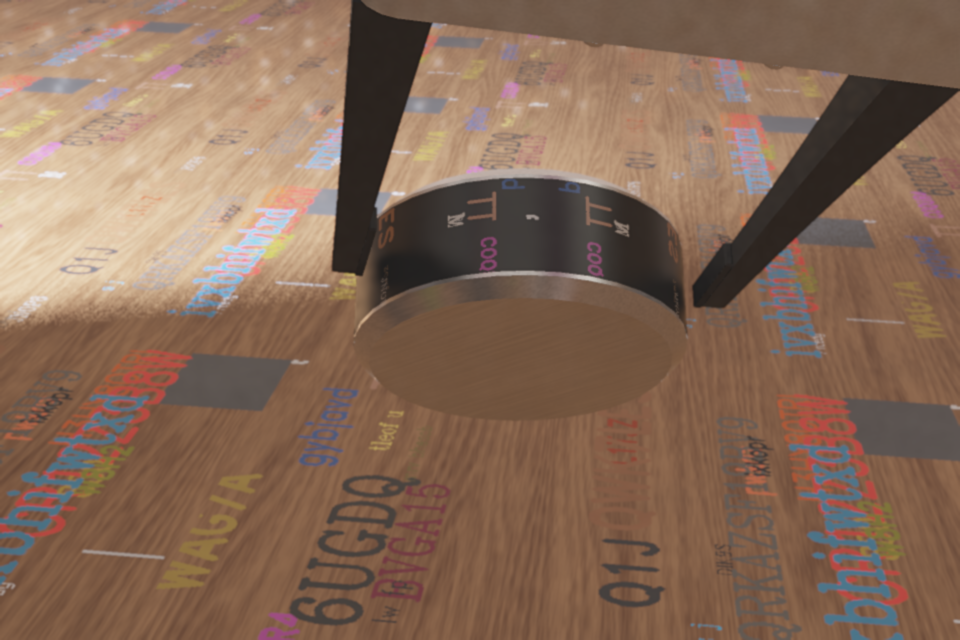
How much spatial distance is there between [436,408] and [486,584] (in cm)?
16.8

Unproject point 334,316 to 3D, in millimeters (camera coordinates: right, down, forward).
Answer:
(-79, -2, 835)

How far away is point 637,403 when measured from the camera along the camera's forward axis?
2.413 feet

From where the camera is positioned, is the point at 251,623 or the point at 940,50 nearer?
the point at 940,50

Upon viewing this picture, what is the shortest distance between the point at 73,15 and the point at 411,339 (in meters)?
1.466

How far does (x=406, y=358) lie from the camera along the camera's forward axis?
389mm

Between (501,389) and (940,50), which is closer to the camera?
(940,50)

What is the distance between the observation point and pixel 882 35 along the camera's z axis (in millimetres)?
269

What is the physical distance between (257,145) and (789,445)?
61.6 cm

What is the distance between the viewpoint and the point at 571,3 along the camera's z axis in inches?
10.28

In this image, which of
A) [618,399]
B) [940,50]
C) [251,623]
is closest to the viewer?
[940,50]

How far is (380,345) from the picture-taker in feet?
1.254

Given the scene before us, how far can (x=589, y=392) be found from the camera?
409 millimetres

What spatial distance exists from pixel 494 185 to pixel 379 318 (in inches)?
1.68

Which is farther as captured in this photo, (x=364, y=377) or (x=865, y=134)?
(x=364, y=377)

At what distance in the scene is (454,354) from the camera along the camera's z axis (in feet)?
1.270

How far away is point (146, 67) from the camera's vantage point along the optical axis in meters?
1.466

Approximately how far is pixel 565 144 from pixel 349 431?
1.901ft

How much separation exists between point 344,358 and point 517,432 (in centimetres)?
12.0

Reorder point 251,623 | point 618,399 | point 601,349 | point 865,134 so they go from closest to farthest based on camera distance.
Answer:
point 865,134, point 601,349, point 618,399, point 251,623

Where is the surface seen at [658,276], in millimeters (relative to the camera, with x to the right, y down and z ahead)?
(43, -11, 373)

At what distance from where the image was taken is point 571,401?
41.5 centimetres

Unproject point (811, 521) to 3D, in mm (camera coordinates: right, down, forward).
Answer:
(134, 82, 626)
